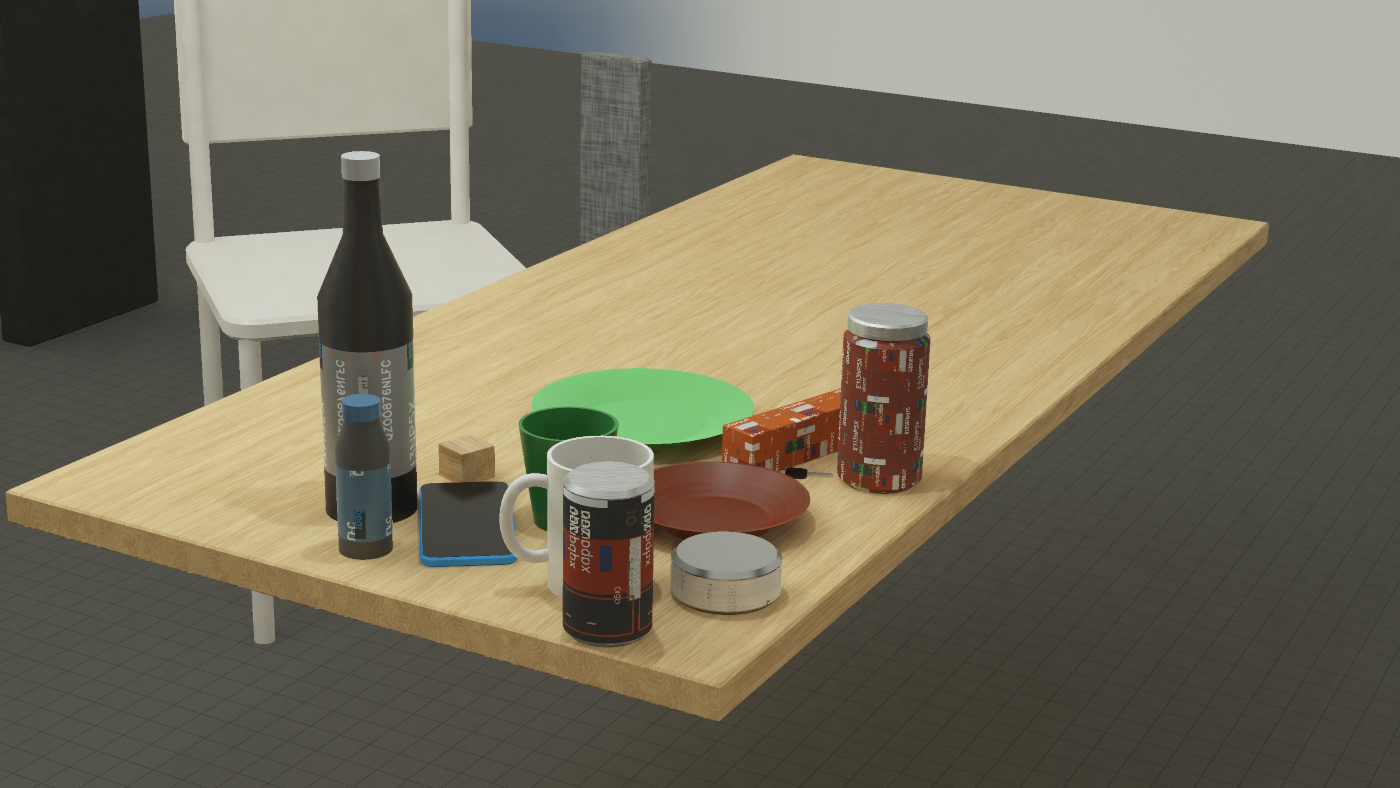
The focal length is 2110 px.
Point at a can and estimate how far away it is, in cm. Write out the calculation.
Location: (608, 553)
Edge pixels: (609, 462), (609, 646)
Span in the image = 646 - 462 = 184 px
Real span: about 13.3 cm
Depth = focal length * real span / span in the image = 2110 * 13.3 / 184 = 152.5 cm
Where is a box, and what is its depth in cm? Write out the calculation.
Location: (785, 434)
Edge pixels: (776, 408), (794, 465)
Span in the image = sqrt((794 - 776)^2 + (465 - 408)^2) = 60 px
Real span: about 5.3 cm
Depth = focal length * real span / span in the image = 2110 * 5.3 / 60 = 186.4 cm
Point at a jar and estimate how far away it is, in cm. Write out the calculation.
Location: (883, 398)
Edge pixels: (879, 493), (888, 303)
Span in the image = sqrt((888 - 879)^2 + (493 - 303)^2) = 190 px
Real span: about 16.3 cm
Depth = focal length * real span / span in the image = 2110 * 16.3 / 190 = 181.0 cm
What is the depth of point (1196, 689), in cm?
279.4
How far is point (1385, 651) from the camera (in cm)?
291.4
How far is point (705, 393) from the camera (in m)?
2.017
